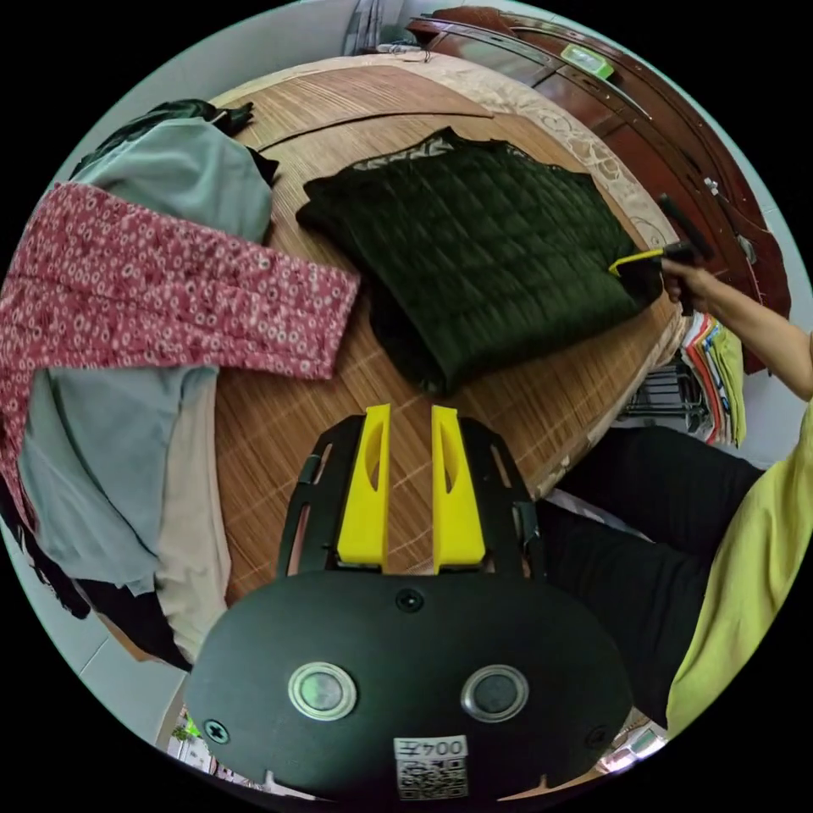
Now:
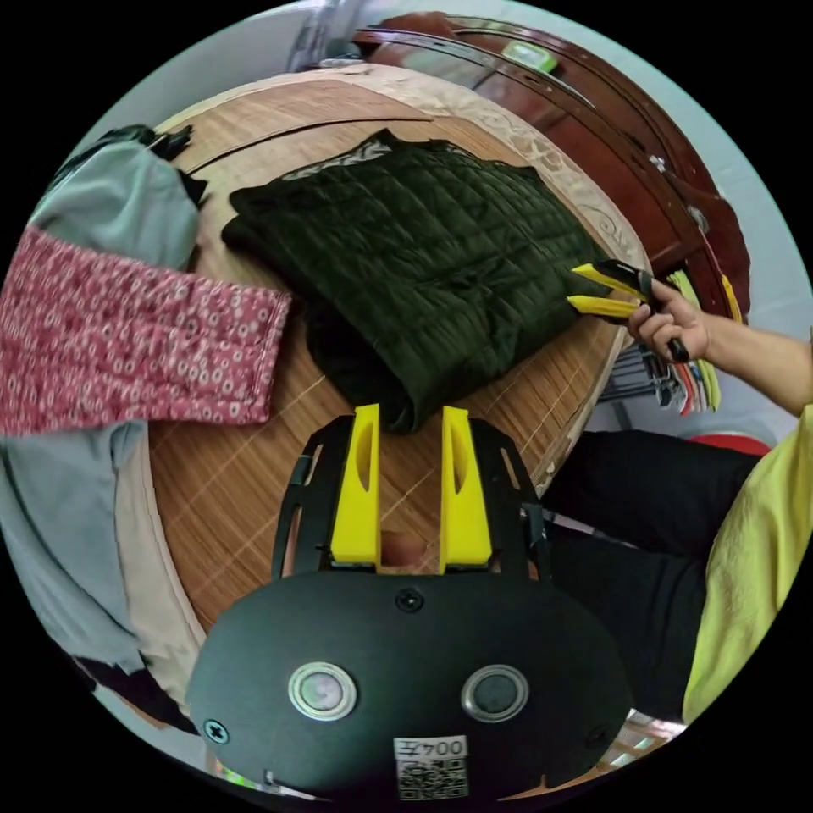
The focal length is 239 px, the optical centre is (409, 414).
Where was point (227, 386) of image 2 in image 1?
[301, 346]
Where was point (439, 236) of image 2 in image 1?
[493, 236]
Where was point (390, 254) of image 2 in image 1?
[448, 251]
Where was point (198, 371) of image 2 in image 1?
[276, 331]
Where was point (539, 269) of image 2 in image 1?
[582, 275]
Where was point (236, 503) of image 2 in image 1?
[291, 444]
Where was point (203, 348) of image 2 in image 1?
[282, 313]
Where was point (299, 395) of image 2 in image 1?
[359, 362]
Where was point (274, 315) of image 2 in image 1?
[345, 293]
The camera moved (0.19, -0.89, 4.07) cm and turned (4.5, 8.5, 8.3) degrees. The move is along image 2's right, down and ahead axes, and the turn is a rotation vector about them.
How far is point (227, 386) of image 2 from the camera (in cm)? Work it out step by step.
In image 1: (301, 346)
Lens distortion: too large to triangulate
Estimated depth ≈ 15.2 cm
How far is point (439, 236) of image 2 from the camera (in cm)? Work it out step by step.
In image 1: (493, 236)
Lens distortion: too large to triangulate
Estimated depth ≈ 21.5 cm
